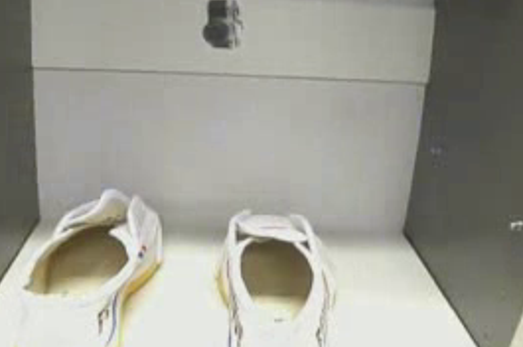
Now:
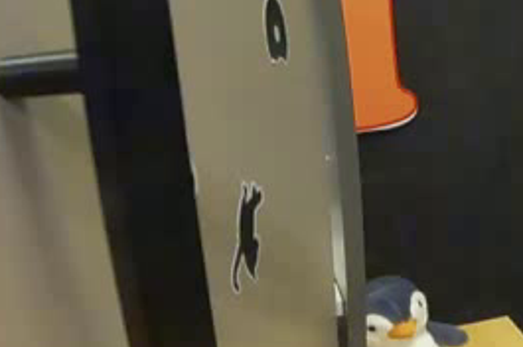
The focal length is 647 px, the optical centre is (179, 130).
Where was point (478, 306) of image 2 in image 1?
hidden
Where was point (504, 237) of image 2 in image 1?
out of view
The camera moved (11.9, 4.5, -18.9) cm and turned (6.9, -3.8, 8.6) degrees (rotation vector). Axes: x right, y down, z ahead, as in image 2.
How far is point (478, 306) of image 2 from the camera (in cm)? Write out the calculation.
In image 1: hidden, so can't triangulate
Estimated depth ~ 99.4 cm
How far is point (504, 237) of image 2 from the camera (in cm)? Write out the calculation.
In image 1: out of view, so can't triangulate
Estimated depth ~ 97.4 cm
